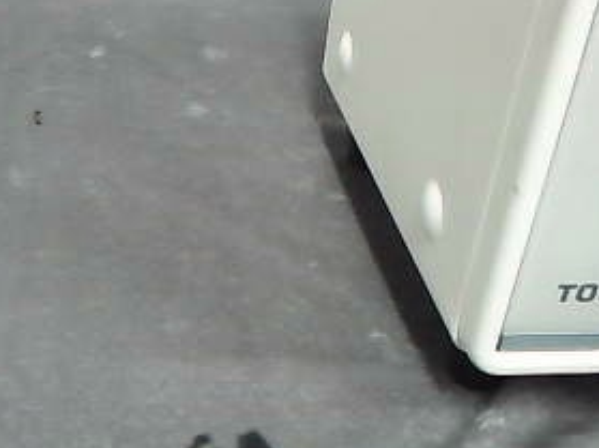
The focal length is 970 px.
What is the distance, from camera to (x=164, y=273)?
35.8 cm

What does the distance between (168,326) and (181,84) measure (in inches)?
7.96

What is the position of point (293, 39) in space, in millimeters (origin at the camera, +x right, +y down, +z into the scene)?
(-4, -108, 569)

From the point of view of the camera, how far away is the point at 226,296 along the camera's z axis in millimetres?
351

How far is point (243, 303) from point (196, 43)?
0.806 ft

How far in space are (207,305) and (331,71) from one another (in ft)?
0.488

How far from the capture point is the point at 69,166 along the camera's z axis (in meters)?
0.418

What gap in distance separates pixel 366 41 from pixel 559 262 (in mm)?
148

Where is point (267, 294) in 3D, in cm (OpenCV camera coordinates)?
(-1.2, 2.6, 35.5)

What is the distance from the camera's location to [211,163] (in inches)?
17.07

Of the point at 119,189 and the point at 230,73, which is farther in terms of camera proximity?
the point at 230,73

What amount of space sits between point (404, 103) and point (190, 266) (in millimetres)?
99

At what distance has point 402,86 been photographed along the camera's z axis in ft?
1.133

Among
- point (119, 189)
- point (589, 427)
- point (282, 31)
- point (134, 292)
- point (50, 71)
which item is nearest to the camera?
point (589, 427)

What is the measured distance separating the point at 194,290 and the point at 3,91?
7.41 inches

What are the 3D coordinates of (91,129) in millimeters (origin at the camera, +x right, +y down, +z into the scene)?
(-97, -44, 450)

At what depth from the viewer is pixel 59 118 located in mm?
455

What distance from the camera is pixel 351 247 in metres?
0.388

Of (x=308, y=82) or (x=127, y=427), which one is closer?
(x=127, y=427)

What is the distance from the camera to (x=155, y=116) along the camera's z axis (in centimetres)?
46.8

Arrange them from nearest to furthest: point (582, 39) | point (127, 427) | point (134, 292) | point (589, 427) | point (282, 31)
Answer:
point (582, 39) → point (127, 427) → point (589, 427) → point (134, 292) → point (282, 31)

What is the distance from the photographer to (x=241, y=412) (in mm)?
300

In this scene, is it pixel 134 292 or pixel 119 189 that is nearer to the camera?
pixel 134 292
